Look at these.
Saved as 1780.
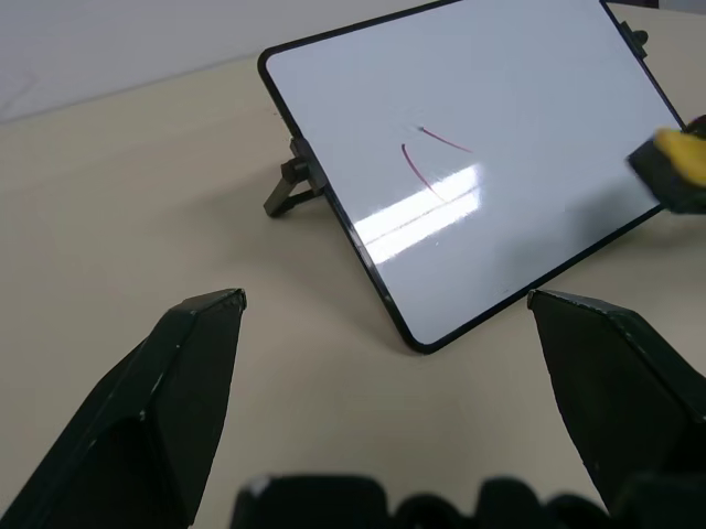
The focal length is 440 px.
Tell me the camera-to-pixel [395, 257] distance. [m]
0.239 m

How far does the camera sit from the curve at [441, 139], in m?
0.263 m

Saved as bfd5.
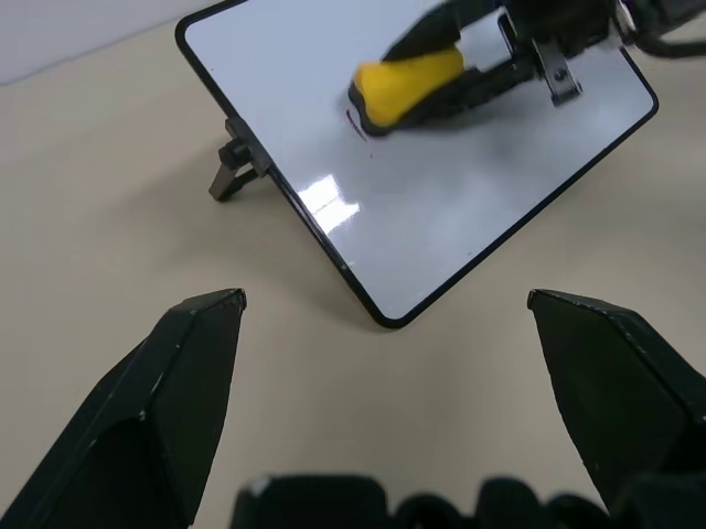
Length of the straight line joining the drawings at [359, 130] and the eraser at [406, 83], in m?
0.035 m

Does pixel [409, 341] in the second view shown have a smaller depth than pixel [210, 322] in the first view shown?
No

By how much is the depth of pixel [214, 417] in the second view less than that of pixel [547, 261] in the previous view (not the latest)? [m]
0.183 m

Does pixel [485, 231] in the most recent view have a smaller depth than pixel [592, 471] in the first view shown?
No

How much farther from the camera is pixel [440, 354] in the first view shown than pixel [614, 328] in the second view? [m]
0.161 m

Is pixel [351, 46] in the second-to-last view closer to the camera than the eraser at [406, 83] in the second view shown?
No

